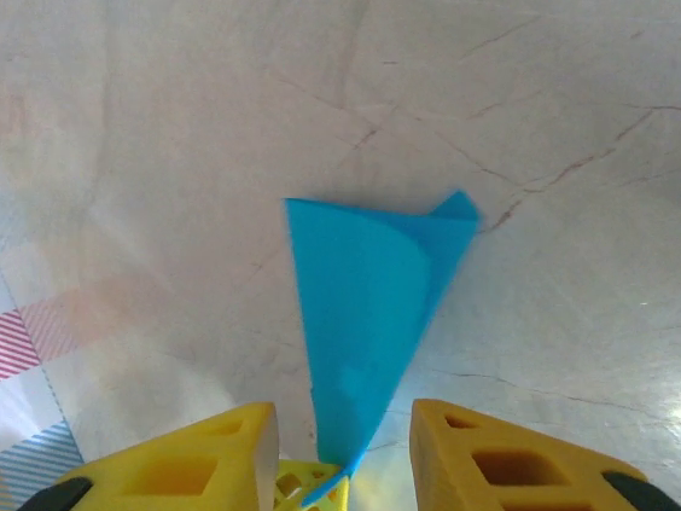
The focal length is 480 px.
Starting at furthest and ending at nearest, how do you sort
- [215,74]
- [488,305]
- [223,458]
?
[215,74] → [488,305] → [223,458]

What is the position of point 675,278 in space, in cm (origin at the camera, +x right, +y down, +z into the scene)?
(8.4, 0.6, 11.9)

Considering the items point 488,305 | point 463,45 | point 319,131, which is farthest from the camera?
point 319,131

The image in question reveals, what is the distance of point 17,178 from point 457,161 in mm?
460

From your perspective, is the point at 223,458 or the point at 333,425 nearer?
the point at 223,458

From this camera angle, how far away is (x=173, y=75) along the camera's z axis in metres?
0.232

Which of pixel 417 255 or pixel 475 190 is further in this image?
pixel 417 255

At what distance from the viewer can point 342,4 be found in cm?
15.7

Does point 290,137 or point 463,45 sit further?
point 290,137

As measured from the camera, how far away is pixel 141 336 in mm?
357

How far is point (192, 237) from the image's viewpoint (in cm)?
26.5

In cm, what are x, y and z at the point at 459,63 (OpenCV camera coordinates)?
(3.5, -5.6, 13.8)

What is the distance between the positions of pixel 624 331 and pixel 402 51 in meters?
0.105

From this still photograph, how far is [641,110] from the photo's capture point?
0.371 feet

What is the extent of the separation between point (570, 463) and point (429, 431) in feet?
0.067

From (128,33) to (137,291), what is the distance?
17.3cm

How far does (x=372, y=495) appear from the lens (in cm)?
22.8

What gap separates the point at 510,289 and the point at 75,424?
0.610 metres

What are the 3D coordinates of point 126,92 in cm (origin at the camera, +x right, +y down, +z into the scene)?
(-12.2, -9.3, 26.5)

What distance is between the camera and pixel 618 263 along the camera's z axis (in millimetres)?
127

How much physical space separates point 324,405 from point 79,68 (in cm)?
25.7

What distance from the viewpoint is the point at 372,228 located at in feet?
0.580

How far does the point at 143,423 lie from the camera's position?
1.353ft
